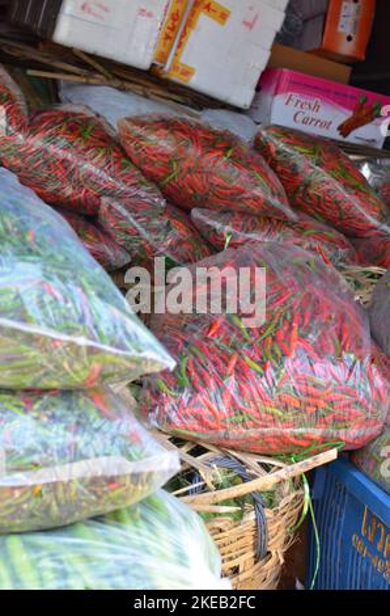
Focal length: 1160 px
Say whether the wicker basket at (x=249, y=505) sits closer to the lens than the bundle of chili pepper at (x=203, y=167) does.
Yes
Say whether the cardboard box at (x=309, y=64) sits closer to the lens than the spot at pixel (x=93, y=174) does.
No
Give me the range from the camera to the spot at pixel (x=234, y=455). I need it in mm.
Around 2506 millimeters
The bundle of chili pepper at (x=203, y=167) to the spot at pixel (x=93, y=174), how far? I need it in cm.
Around 28.5 centimeters
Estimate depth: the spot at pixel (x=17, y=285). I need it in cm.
Around 210.9 centimeters
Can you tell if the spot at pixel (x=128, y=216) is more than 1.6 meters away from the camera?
Yes
